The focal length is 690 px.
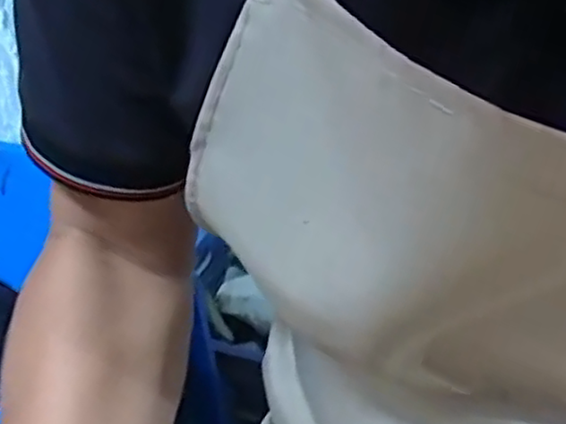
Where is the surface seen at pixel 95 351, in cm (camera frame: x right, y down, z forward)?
(-8.6, 6.5, 31.6)

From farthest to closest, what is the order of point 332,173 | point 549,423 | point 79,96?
point 79,96 → point 549,423 → point 332,173

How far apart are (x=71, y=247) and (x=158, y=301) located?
50 mm

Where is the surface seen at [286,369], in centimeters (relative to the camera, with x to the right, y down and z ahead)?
(0.2, 9.5, 40.4)

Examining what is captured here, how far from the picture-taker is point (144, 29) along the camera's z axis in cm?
24.7

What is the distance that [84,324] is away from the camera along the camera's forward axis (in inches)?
12.63

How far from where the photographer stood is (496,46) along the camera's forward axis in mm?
188

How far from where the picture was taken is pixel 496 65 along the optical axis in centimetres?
18.9

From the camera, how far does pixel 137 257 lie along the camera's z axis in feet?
1.131

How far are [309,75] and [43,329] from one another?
0.680 feet

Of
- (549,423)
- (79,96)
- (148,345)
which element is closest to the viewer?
(549,423)

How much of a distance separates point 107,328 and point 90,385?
0.030 meters

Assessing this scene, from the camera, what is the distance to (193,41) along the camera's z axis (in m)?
0.246

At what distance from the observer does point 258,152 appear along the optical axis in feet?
0.691

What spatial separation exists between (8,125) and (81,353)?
1.929 feet

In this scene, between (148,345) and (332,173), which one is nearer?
(332,173)

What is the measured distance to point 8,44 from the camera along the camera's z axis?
76.0cm

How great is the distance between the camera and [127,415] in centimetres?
31.5

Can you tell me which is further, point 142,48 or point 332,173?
point 142,48

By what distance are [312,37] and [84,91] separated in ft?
0.456

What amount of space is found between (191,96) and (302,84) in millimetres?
78

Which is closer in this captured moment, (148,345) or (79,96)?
(79,96)

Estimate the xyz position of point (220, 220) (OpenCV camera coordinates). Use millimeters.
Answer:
(-22, 4, 250)
